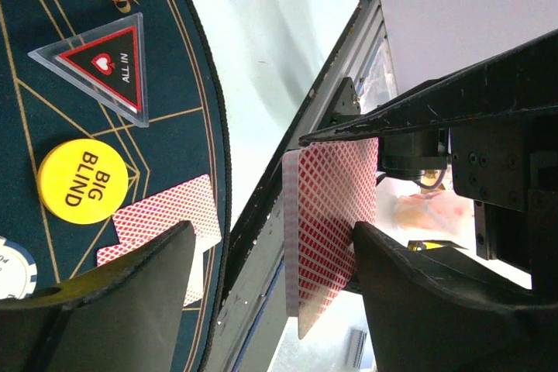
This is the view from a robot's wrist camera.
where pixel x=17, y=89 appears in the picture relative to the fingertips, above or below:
above
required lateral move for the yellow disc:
left
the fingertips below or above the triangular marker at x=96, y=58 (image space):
below
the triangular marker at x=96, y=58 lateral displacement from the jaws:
101 millimeters to the left
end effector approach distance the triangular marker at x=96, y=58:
98 millimeters
